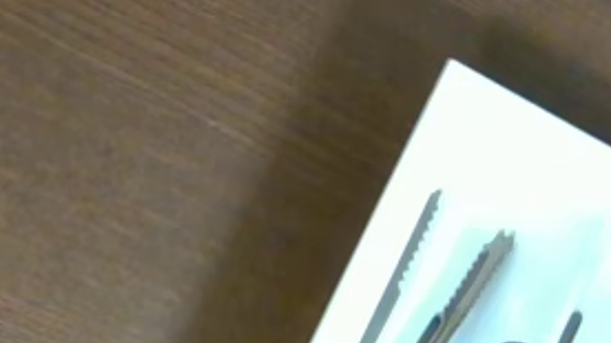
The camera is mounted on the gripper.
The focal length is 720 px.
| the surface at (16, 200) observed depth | 298 mm |
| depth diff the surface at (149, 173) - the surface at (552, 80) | -60 mm |
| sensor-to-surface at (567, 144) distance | 326 mm |
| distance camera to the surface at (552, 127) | 323 mm |
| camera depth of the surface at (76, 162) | 305 mm |
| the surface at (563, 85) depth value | 379 mm |
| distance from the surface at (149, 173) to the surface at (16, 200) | 60 mm |
